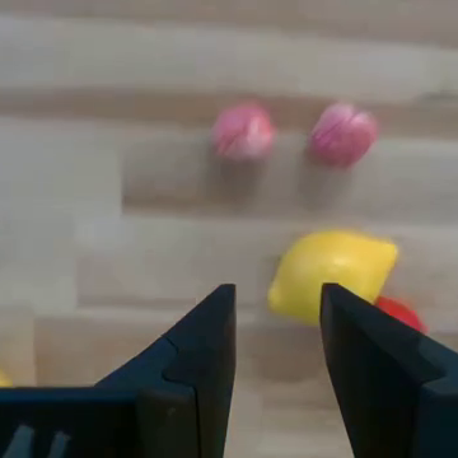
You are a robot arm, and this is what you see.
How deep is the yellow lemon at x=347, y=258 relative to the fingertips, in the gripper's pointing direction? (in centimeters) 7 centimeters
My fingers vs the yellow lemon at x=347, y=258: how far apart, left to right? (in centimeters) Right 3 centimeters
